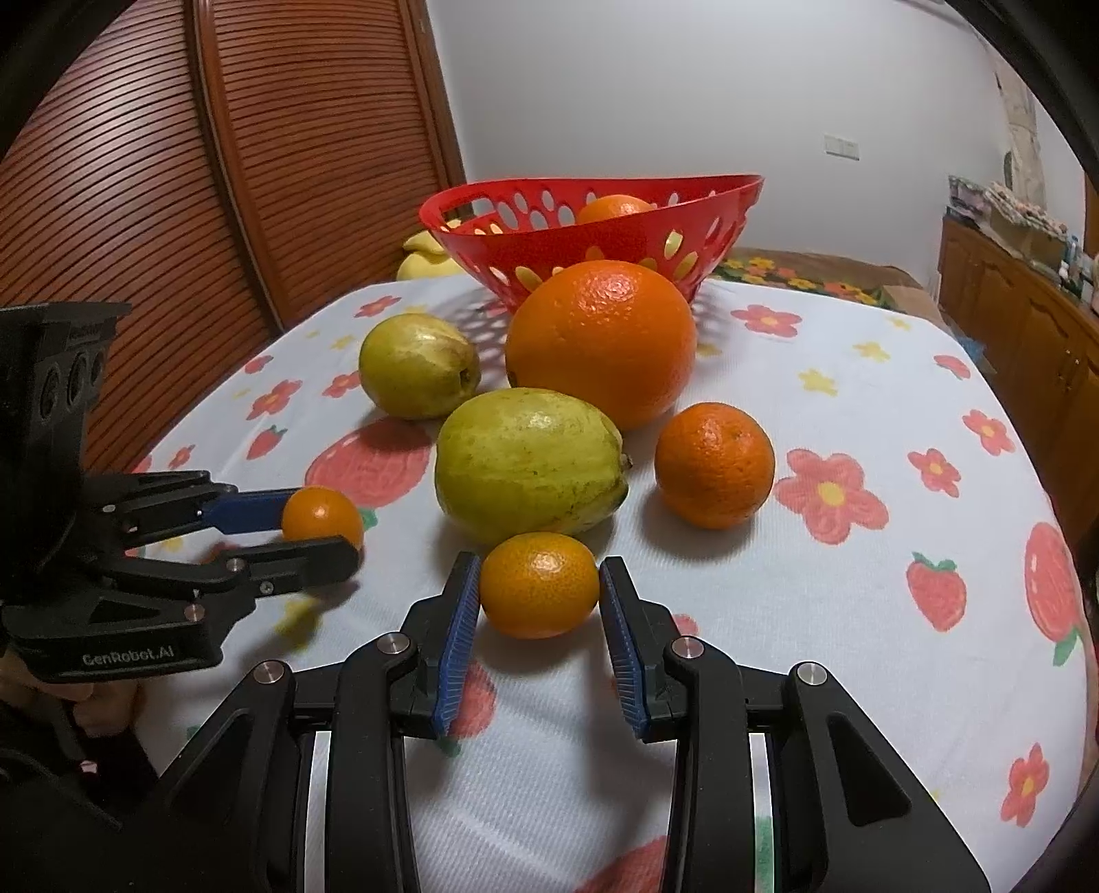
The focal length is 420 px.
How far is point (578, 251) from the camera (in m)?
0.19
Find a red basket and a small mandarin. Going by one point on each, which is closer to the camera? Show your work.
Red basket: at (516, 233), depth ≈ 18.7 cm
Small mandarin: at (540, 581), depth ≈ 10.9 cm
Compare the depths: 10.9 < 18.7
Answer: small mandarin
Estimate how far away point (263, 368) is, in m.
0.36
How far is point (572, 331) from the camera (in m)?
0.15
